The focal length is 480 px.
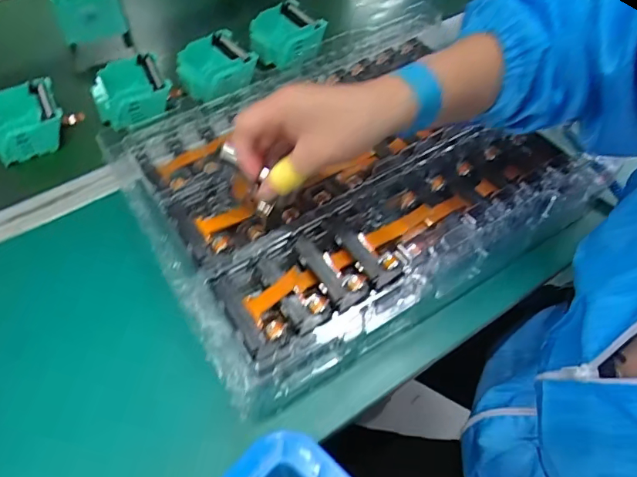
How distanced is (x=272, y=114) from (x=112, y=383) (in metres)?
0.350

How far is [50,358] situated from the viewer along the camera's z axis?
1.559ft

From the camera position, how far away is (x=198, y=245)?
0.367 meters

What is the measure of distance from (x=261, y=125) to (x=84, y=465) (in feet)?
1.314

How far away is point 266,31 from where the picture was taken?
575mm

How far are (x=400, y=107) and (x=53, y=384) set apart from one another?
43.0 cm

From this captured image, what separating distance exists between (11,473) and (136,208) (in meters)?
0.293

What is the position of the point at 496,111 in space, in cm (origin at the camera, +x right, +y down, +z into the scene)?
(13.8, -10.0, 37.6)

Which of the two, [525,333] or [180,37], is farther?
[180,37]

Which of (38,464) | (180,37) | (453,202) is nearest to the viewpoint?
(453,202)

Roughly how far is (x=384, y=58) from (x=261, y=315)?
1.128 ft

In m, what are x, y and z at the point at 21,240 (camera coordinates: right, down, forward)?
(-0.280, 0.001, 0.440)

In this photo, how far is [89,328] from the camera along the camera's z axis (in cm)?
48.6

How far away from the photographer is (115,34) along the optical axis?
622 millimetres

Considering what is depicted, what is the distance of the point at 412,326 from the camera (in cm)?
39.1

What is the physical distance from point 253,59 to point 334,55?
10.3 cm

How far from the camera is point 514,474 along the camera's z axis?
0.419 metres

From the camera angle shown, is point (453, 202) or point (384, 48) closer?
point (453, 202)

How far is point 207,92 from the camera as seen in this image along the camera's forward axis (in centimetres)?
54.1

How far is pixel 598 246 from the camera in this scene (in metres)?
0.324

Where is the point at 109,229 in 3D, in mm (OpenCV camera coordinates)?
(-204, -9, 457)

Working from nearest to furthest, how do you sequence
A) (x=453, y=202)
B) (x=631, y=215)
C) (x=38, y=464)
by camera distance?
1. (x=631, y=215)
2. (x=453, y=202)
3. (x=38, y=464)
